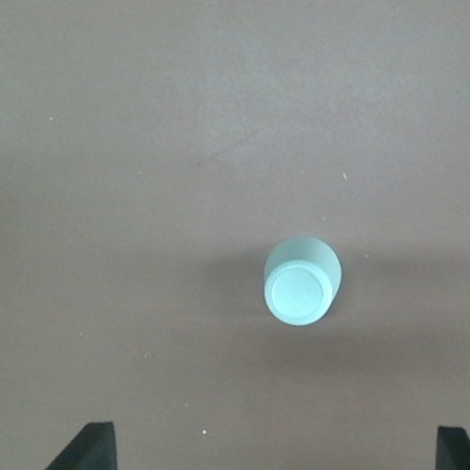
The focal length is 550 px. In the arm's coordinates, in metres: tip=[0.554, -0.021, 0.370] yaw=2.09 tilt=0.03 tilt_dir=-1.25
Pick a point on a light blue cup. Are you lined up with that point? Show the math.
Light blue cup: pixel (303, 272)
Going straight down, the gripper lands at: (311, 273)
Gap right in the image ≈ -0.007 m
Gap up in the image ≈ 0.000 m
Image right, in the arm's axes = (cos(yaw), sin(yaw)) = (cos(2.09), sin(2.09)) = (-0.496, 0.868)
Image up, in the arm's axes = (-sin(yaw), cos(yaw)) = (-0.868, -0.496)
Move = gap right × image right + gap up × image up = -0.007 × (-0.496, 0.868) + 0.000 × (-0.868, -0.496) = (0.003, -0.006) m
New position = tip + move = (0.554, -0.021) + (0.003, -0.006) = (0.557, -0.027) m
Distance to move = √(0.003² + (-0.006)²) = 0.007 m
Lined up (within 0.02 m)? 0.007 < 0.02, so yes
